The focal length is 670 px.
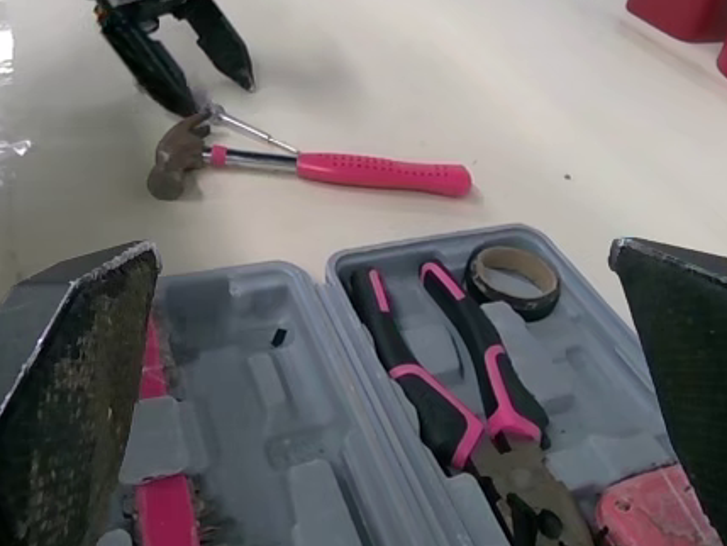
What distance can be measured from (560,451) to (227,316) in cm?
13.8

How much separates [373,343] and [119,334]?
0.192 m

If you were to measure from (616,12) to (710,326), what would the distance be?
72.1 centimetres

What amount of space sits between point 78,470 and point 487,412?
205 mm

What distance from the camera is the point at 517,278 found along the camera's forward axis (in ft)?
1.048

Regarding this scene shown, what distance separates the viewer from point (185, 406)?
23.3 cm

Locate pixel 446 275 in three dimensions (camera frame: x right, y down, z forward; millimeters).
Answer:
(37, 1, 302)

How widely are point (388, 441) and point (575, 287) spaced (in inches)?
5.14

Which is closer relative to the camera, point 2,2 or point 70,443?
point 70,443

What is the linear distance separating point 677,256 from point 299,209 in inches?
11.03

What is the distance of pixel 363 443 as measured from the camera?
0.756 feet

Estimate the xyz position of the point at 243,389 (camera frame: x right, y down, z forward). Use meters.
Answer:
(-0.046, 0.044, 0.252)

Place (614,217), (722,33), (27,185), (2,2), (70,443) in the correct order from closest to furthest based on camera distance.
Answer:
(70,443), (27,185), (614,217), (2,2), (722,33)

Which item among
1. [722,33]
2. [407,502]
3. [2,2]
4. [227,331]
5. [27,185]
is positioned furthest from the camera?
[722,33]

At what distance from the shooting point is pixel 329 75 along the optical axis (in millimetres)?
479

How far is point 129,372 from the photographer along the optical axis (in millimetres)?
86

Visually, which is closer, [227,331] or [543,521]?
[543,521]

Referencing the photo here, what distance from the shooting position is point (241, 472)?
0.230m

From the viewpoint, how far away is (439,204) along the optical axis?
38.0 cm

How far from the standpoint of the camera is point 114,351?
0.264 ft

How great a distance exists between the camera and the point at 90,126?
0.382 meters

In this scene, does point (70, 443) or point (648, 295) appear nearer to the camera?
point (70, 443)

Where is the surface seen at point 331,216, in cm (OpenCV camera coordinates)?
(-1.8, -3.1, 35.8)
